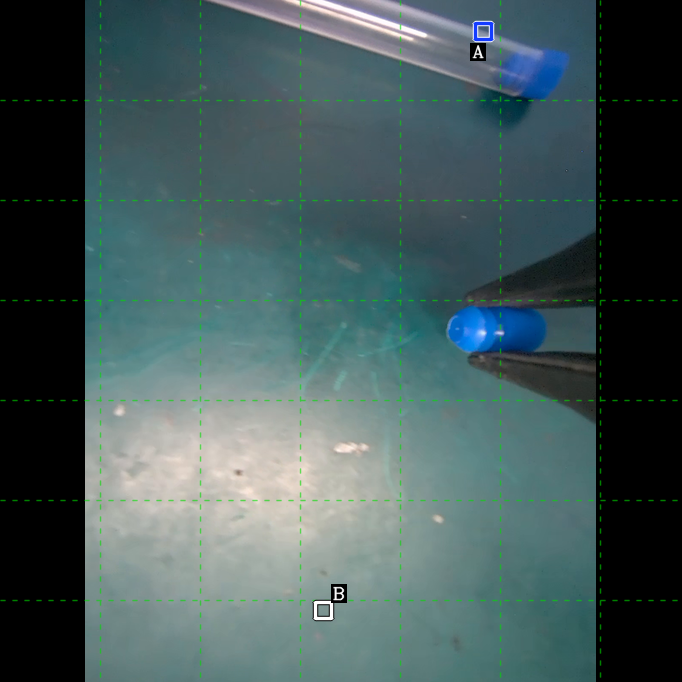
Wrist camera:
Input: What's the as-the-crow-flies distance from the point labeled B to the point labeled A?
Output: approximately 10.0 inches
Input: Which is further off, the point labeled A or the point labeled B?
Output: the point labeled A
